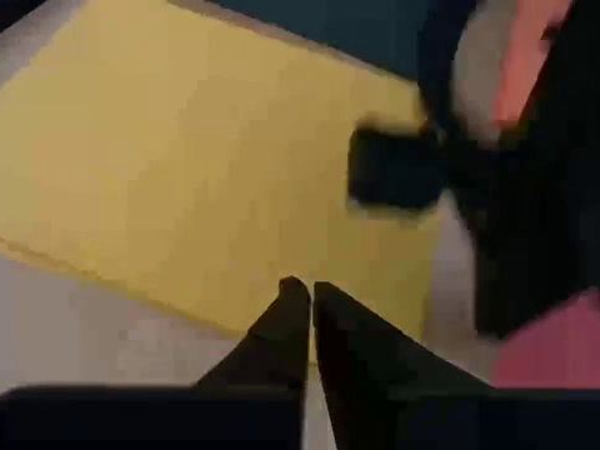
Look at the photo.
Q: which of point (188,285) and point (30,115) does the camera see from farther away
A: point (30,115)
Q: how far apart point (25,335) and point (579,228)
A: approximately 9.9 inches
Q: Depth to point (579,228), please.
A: approximately 5.8 inches
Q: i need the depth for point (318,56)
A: approximately 14.3 inches
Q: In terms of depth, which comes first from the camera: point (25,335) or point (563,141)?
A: point (563,141)
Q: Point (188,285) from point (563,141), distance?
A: approximately 7.4 inches
